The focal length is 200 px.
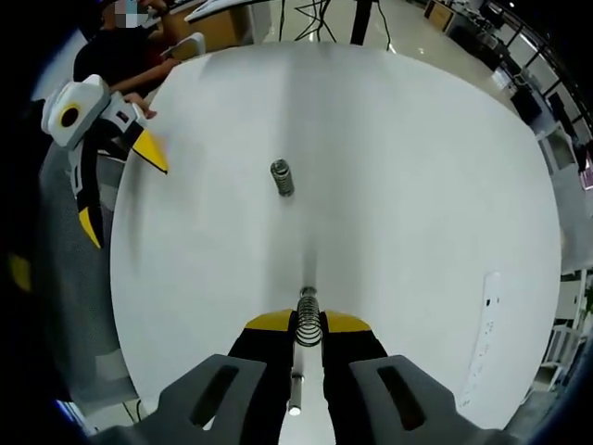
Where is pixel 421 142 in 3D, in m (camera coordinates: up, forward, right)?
(0.117, 0.219, 0.162)

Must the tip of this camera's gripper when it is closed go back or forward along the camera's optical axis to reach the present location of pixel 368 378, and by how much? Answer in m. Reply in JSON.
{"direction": "back", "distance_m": 0.078}

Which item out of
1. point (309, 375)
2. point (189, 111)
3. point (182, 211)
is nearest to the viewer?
point (309, 375)

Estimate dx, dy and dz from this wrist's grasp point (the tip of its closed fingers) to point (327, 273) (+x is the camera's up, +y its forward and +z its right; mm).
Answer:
(15, 65, 19)

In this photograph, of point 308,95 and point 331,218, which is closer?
point 331,218

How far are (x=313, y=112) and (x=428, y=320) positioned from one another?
0.296m

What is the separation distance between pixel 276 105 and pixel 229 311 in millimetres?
261

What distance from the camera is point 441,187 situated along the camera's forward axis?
20.8 centimetres

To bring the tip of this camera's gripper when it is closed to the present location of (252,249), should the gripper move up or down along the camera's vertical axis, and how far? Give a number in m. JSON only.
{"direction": "up", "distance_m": 0.038}

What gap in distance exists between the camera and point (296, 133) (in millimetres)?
218

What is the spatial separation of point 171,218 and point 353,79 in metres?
0.328

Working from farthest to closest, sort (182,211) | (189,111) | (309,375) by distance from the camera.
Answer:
(189,111), (182,211), (309,375)

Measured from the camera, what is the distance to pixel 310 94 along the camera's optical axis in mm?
231

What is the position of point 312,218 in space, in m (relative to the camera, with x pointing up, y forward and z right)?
(0.008, 0.200, 0.009)

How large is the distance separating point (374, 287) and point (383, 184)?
115mm

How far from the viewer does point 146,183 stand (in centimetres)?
20.8

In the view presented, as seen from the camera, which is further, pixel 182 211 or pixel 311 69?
pixel 311 69

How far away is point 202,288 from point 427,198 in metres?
0.282

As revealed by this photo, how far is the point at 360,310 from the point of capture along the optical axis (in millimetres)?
184

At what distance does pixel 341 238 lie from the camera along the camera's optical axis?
0.197 m

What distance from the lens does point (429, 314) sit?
0.594ft

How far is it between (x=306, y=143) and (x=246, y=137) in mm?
74

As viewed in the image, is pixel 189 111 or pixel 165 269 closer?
pixel 165 269

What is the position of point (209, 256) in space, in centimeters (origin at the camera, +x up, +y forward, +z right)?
(-3.2, 19.2, -10.2)

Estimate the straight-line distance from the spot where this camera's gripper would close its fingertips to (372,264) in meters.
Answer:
0.096

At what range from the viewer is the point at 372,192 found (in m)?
0.205

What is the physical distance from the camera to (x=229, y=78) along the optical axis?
24.0 cm
